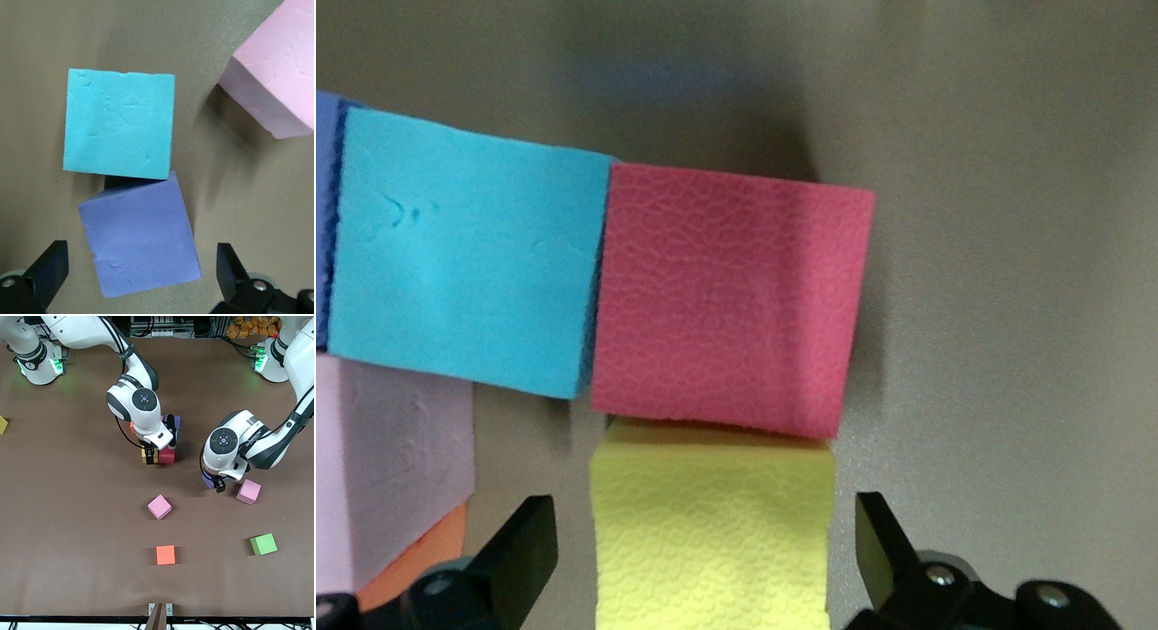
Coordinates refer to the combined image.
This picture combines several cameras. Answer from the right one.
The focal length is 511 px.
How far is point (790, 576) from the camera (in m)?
0.123
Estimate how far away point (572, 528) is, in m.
0.189
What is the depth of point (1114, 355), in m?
0.180
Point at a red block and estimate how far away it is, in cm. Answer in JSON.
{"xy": [731, 309], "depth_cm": 11.8}
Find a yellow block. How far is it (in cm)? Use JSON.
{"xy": [710, 532], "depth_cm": 12.1}
